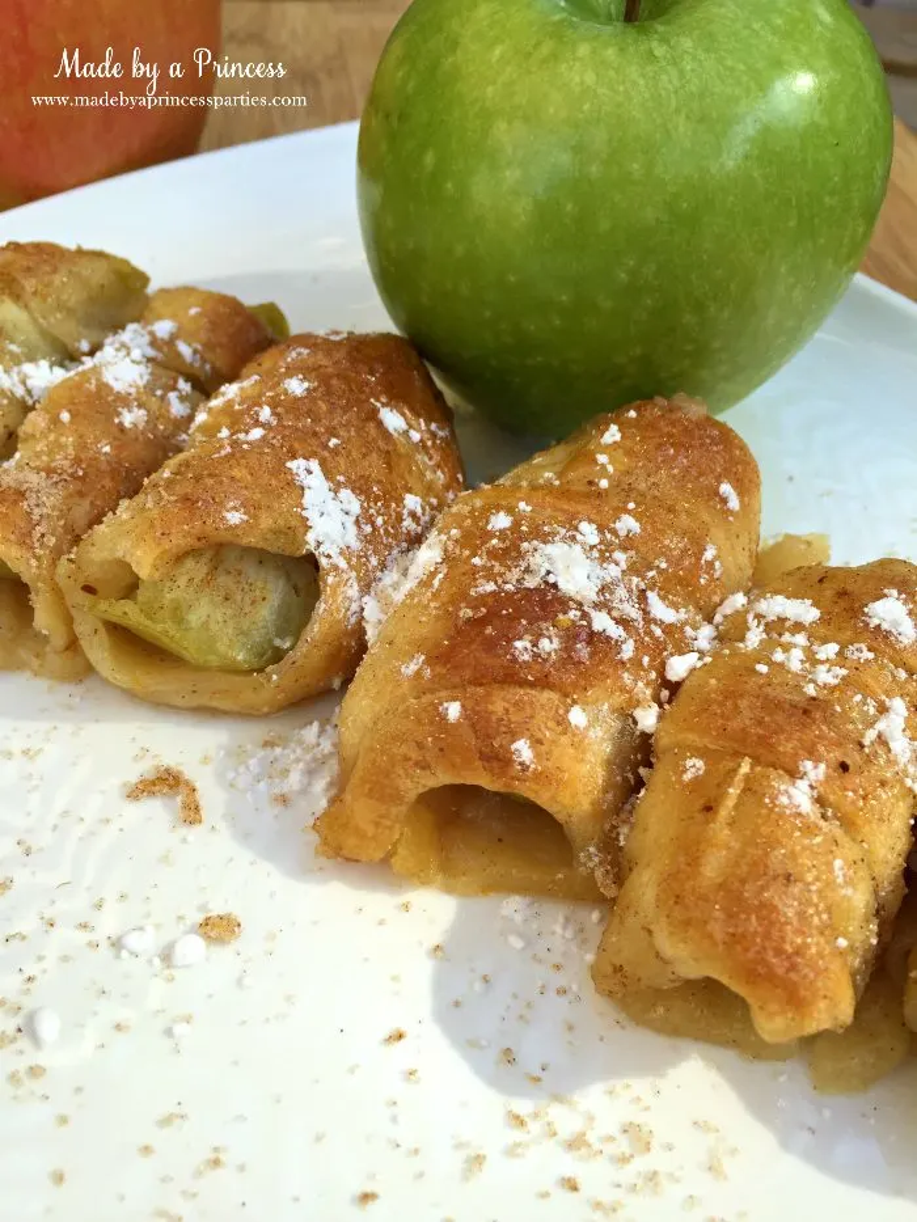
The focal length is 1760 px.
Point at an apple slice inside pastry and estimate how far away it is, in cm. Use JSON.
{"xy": [220, 608], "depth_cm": 23.6}
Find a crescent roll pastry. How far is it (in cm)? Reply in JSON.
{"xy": [541, 655], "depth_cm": 21.4}
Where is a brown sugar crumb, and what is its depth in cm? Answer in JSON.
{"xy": [167, 789], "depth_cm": 23.0}
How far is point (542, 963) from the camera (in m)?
0.214
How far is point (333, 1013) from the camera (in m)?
0.209
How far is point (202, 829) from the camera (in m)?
0.226
